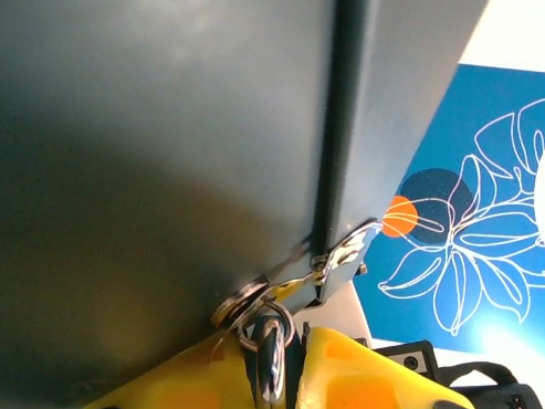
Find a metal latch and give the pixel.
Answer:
[347,255]

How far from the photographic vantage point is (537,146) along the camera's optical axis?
2.010ft

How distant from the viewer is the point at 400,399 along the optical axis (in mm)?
64

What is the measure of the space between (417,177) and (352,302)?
465 millimetres

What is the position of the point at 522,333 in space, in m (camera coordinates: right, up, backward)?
(0.364, -0.188, -0.635)

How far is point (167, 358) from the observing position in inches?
3.06

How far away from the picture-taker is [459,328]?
2.118 feet

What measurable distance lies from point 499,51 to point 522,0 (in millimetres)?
76

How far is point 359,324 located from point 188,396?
158mm

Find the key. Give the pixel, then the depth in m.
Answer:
(270, 367), 0.069 m

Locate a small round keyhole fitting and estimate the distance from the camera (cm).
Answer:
(239, 303), 7.8 cm

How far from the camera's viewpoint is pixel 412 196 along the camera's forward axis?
63.7 cm

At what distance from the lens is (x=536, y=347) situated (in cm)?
63.3

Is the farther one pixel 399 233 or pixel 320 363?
pixel 399 233

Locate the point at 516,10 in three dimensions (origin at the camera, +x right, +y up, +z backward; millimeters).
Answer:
(344, 273, -600)

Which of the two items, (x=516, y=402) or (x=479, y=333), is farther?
(x=479, y=333)

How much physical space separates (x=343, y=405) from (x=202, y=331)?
27 mm

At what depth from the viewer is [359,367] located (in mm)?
73

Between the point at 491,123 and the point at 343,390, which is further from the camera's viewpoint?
the point at 491,123

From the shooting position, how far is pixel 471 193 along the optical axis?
628mm
